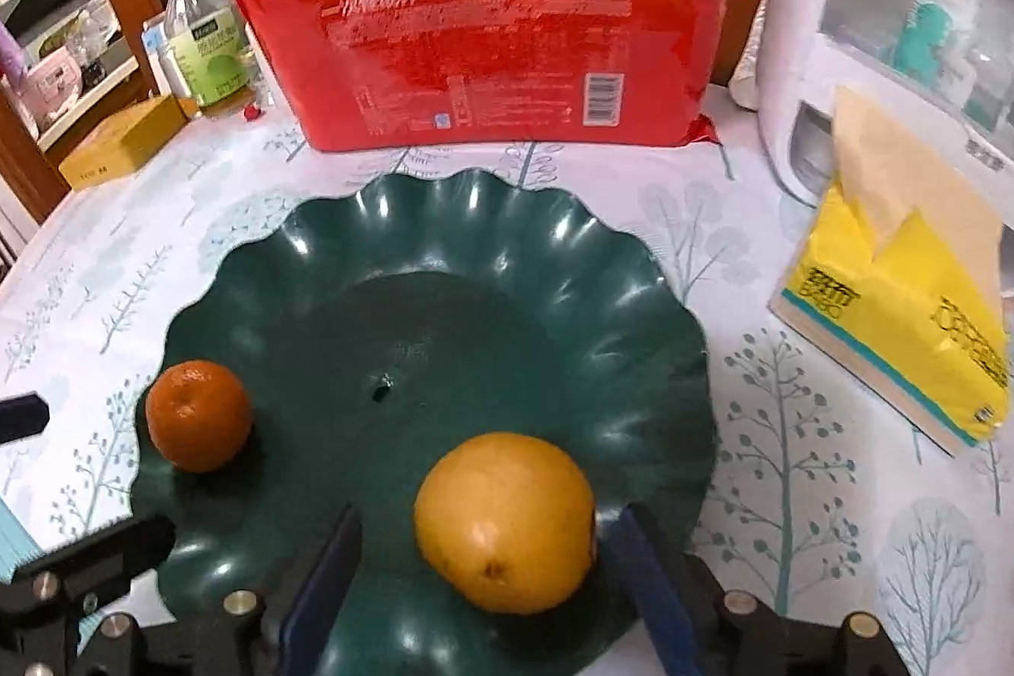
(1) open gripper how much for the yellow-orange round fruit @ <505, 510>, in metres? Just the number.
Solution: 0.052
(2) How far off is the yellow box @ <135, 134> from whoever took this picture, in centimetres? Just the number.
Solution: 33.3
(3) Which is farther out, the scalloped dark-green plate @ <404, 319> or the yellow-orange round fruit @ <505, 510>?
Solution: scalloped dark-green plate
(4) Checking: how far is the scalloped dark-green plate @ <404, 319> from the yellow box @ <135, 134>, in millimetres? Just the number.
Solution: 440
